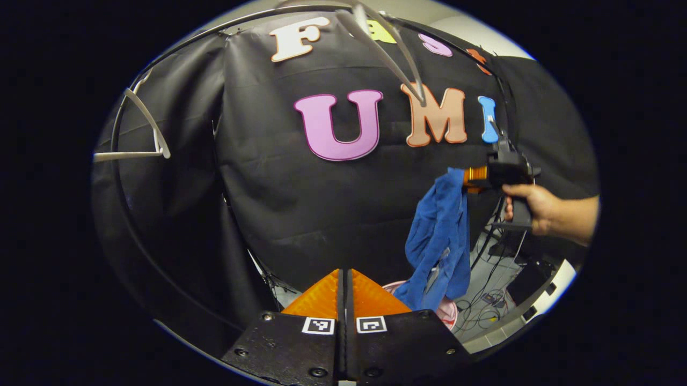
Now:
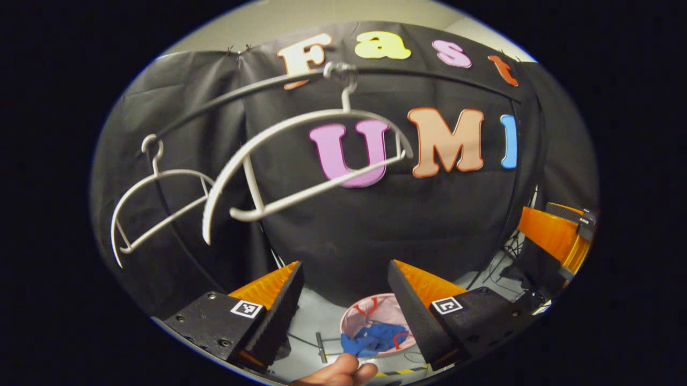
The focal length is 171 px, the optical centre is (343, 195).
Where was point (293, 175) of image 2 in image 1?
[275, 149]
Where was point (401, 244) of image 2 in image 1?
[397, 225]
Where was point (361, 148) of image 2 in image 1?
[353, 118]
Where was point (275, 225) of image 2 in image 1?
[250, 214]
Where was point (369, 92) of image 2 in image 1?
[363, 66]
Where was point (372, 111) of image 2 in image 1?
[365, 84]
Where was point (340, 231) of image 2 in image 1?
[330, 214]
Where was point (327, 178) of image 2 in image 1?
[313, 152]
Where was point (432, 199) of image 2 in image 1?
[423, 171]
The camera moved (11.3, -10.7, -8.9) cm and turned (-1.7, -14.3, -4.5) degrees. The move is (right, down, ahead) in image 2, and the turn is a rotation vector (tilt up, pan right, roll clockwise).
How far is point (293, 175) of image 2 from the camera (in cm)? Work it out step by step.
Match in image 1: (275, 149)
Lens distortion: too large to triangulate
Estimated depth ≈ 61.7 cm
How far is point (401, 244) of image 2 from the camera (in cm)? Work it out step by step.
Match in image 1: (397, 225)
Lens distortion: too large to triangulate
Estimated depth ≈ 69.3 cm
